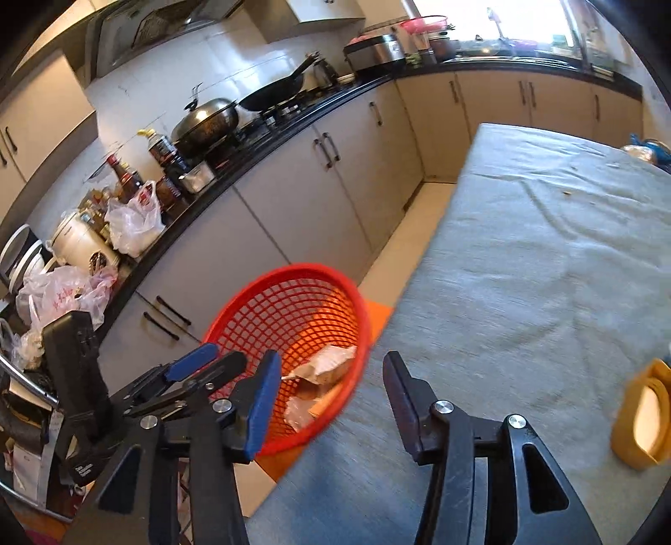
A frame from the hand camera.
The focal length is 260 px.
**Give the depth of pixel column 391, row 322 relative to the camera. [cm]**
20.1 cm.

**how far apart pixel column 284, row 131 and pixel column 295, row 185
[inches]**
7.7 in.

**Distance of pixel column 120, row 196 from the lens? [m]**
0.551 m.

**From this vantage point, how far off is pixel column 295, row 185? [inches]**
31.9 in.

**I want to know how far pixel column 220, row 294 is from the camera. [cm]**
70.4 cm.

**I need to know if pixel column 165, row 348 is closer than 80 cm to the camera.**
Yes.

